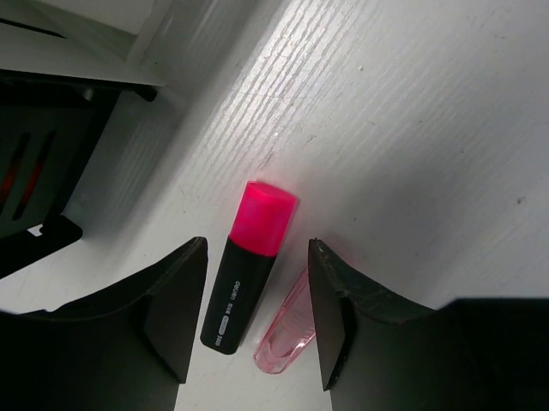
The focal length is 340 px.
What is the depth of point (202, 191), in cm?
18.4
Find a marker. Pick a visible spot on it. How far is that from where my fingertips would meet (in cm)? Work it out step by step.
Where the fingertips would meet: pixel (255, 246), depth ≈ 14.9 cm
Marker: pixel (254, 241), depth ≈ 16.9 cm
Forward = object depth − fingertip depth = 16.9 − 14.9 = 2.0 cm
Right of the fingertips ≈ -0.1 cm
Down from the fingertips ≈ 0.0 cm
Distance = √(forward² + right² + down²) = √(2.0² + (-0.1)² + 0.0²) = 2.0 cm
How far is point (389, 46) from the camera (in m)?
0.147
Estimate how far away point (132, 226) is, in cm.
19.9
